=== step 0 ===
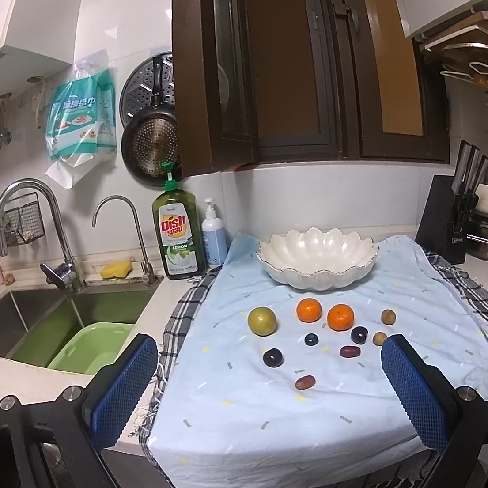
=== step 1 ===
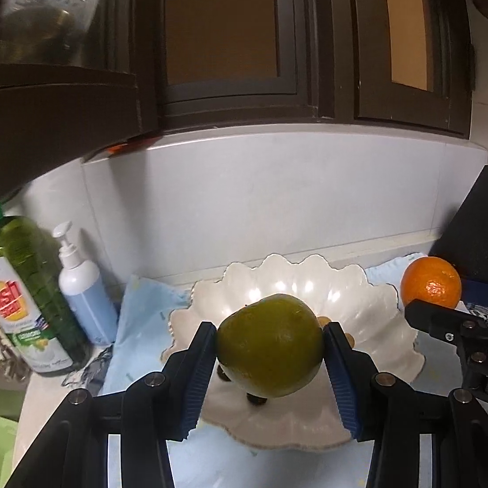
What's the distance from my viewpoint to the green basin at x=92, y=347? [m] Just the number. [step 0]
0.662
